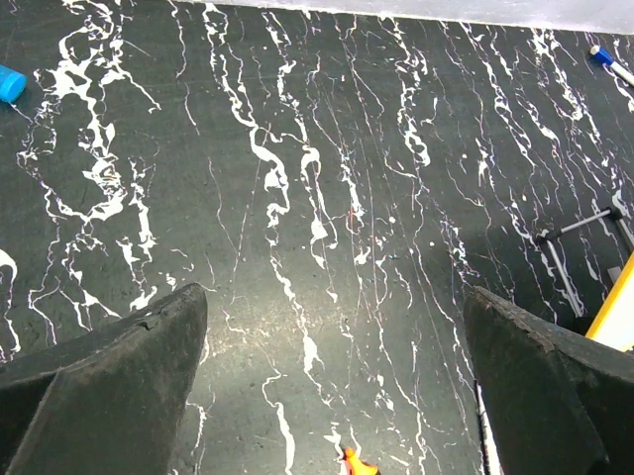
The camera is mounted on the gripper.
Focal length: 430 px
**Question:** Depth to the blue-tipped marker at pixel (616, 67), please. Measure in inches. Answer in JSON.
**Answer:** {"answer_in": 26}

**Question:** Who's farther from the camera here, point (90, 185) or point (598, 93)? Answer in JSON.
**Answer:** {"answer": "point (598, 93)"}

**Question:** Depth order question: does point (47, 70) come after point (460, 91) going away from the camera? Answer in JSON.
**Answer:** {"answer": false}

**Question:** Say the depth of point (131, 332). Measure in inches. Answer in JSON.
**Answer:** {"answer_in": 4}

